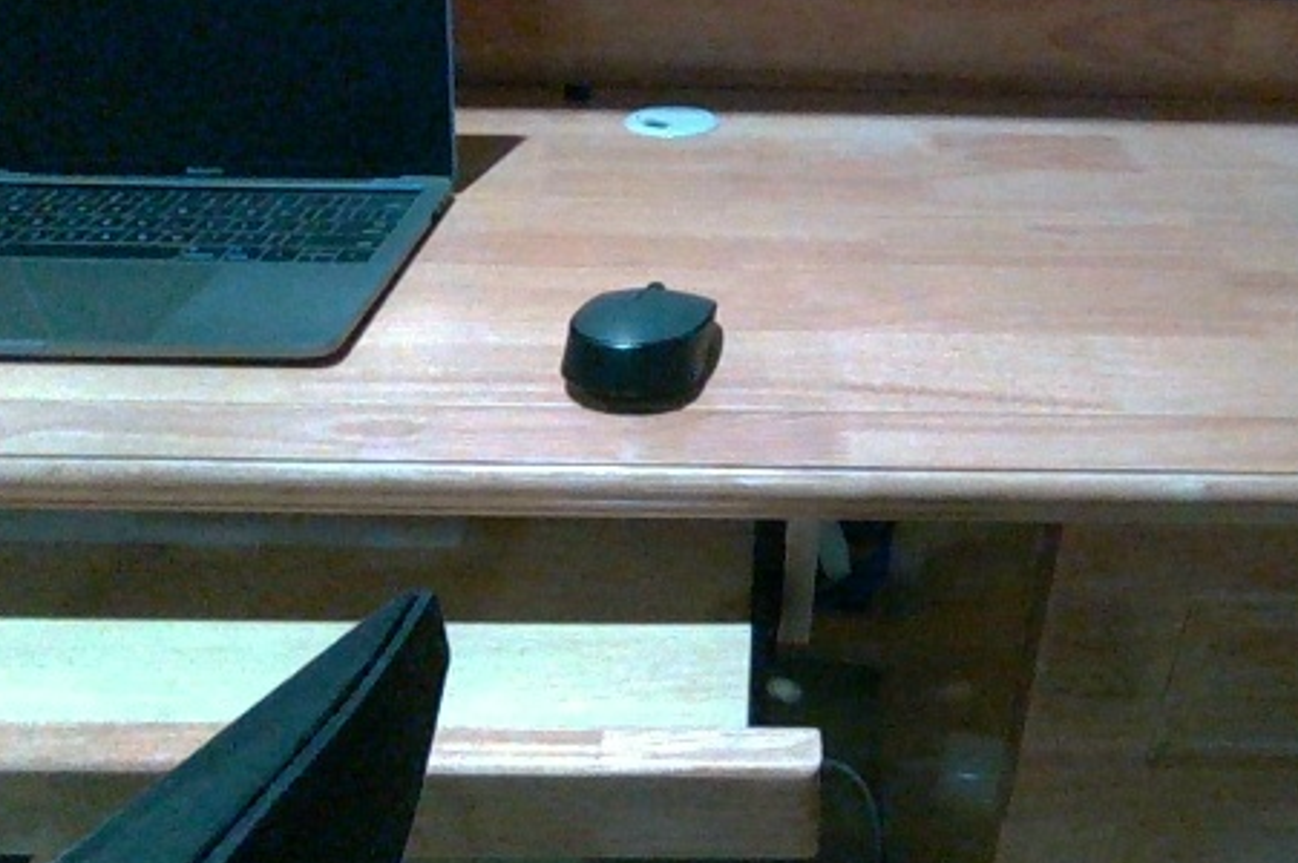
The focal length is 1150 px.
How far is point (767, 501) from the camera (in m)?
0.430
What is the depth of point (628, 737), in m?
0.388
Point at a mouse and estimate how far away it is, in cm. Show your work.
Position in the image: (646, 343)
Edge pixels: (565, 346), (720, 346)
Span in the image = 720 - 565 = 155 px
Actual span ≈ 6.4 cm
Depth = focal length × actual span / span in the image = 1150 × 6.4 / 155 = 47.5 cm
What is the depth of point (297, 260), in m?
0.570
